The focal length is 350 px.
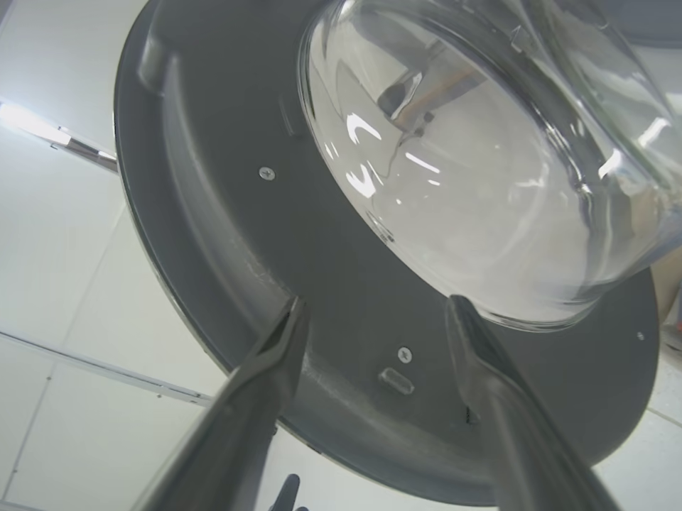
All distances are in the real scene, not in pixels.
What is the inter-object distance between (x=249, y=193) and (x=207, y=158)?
22 millimetres

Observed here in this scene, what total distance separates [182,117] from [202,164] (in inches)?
0.97

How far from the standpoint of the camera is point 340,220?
0.168 metres

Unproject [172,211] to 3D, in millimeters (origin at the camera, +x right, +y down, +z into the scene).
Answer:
(-67, -18, 147)

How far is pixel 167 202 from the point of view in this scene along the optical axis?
0.482 feet

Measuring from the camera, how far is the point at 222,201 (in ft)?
0.483

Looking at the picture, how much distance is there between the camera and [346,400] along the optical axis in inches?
5.39

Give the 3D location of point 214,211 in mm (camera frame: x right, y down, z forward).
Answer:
(-51, -18, 147)

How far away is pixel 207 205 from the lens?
0.147m

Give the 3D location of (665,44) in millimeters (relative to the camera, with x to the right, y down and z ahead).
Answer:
(315, -208, 295)

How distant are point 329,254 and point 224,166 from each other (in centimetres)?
5.8

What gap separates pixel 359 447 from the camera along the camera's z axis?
0.442ft

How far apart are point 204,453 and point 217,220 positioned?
9.9cm

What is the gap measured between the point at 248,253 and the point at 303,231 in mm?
26

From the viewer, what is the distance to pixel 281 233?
152 millimetres

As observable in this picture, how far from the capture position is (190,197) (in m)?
0.149

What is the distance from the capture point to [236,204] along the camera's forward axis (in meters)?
0.149

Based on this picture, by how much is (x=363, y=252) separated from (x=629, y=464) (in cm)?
56.8
